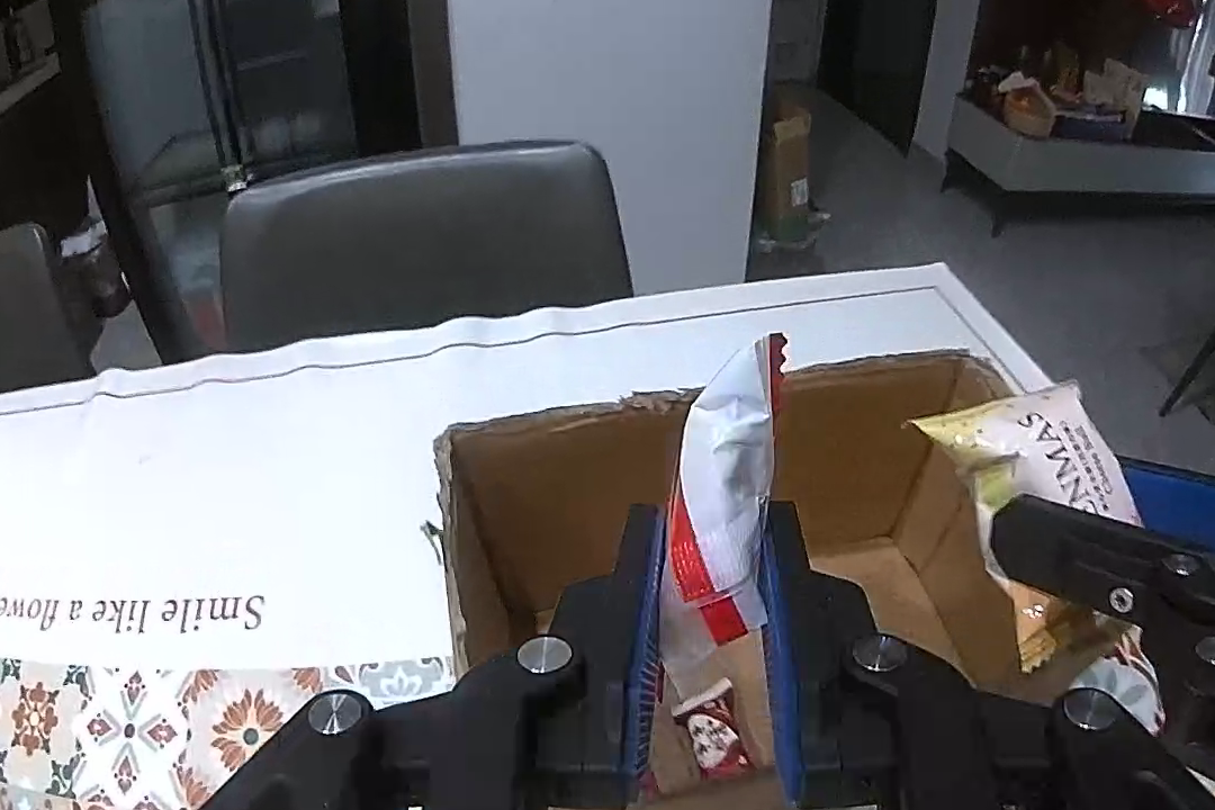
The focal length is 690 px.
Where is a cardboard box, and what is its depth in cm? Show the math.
Position in the image: (783, 180)
Opposite edges: (784, 89), (784, 241)
Size in the image = 241 - 89 = 152 px
True size: about 34.6 cm
Distance from the camera = focal length * true size / size in the image = 690 * 34.6 / 152 = 157.1 cm
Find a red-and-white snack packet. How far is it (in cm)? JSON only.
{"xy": [690, 627], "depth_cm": 11.7}
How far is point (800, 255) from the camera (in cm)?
178.1
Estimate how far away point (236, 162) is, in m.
1.148
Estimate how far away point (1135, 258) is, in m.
2.219
